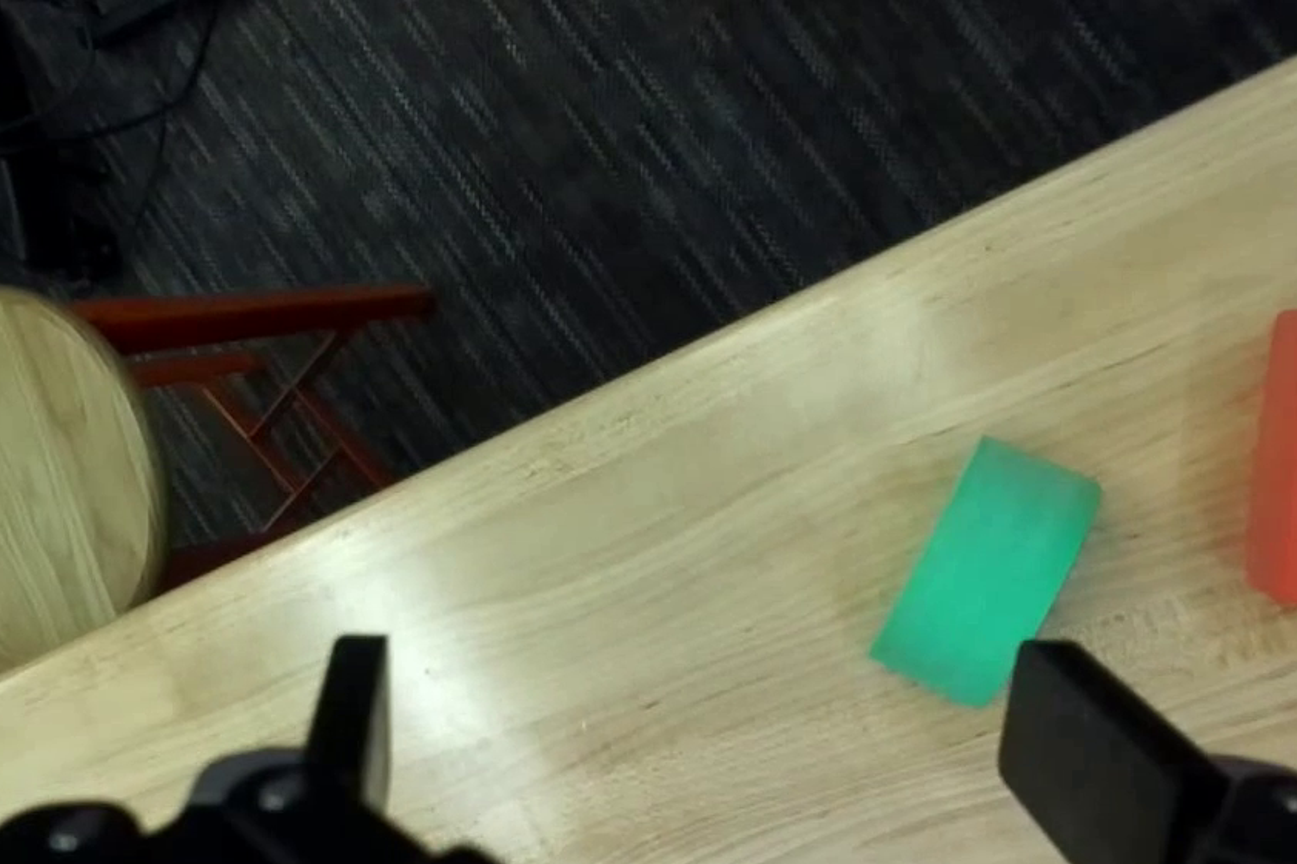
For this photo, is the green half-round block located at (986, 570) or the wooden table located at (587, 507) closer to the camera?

The green half-round block is nearer.

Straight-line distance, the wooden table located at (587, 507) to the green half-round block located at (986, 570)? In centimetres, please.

Estimated: 13.6 centimetres.

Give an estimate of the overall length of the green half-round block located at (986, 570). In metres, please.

Estimated 0.076 metres.

